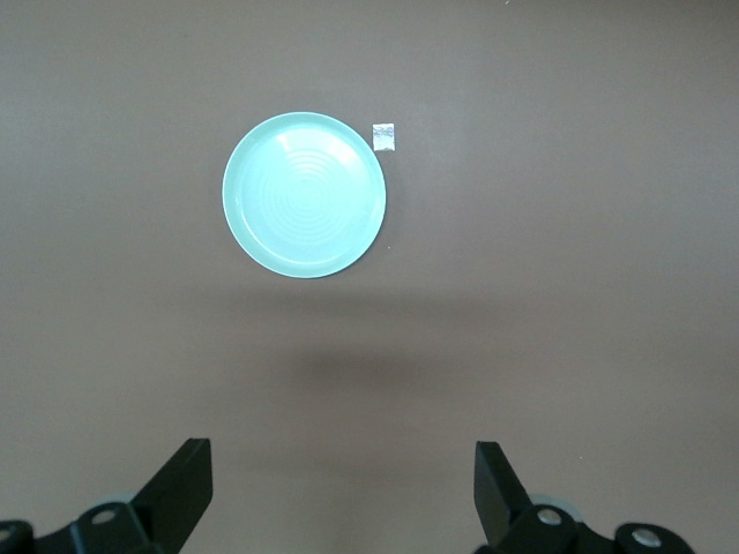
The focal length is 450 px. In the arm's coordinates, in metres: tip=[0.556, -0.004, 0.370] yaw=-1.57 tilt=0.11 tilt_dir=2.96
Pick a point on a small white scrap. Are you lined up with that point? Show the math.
Small white scrap: pixel (383, 136)
Spot straight below the gripper: (370, 273)
Error right in the picture ≈ 0.018 m
Error up in the picture ≈ 0.157 m
Picture right, in the arm's axes = (cos(yaw), sin(yaw)) = (cos(-1.57), sin(-1.57)) = (0.001, -1.000)
Picture up, in the arm's axes = (-sin(yaw), cos(yaw)) = (1.000, 0.001)
Move = error right * picture right + error up * picture up = 0.018 * (0.001, -1.000) + 0.157 * (1.000, 0.001) = (0.157, -0.018) m
Goal = tip + move = (0.556, -0.004) + (0.157, -0.018) = (0.713, -0.022) m
Length of the move = sqrt(0.157^2 + (-0.018)^2) = 0.158 m
Lined up (within 0.02 m)? 0.158 >= 0.02, so no
